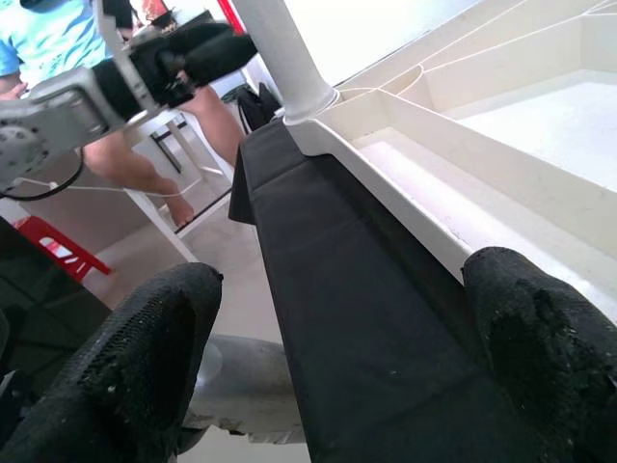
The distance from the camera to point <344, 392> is 16.6 centimeters.
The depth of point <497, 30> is 32.6 centimeters.
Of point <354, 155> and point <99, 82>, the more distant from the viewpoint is point <99, 82>.
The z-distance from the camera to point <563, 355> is 6.3 centimeters.
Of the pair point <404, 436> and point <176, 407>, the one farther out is point <404, 436>.
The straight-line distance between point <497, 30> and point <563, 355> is 34.2 centimeters.
